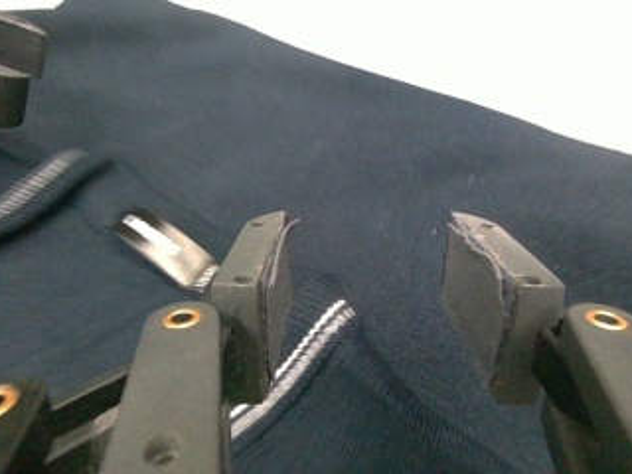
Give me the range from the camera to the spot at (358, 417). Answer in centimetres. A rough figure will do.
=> 14 cm
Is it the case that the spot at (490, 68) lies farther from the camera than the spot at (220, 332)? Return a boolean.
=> True
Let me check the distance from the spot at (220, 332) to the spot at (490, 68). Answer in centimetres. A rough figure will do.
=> 26 cm
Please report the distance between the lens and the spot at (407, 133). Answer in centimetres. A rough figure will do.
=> 21 cm
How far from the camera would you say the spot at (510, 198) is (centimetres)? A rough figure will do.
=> 18 cm
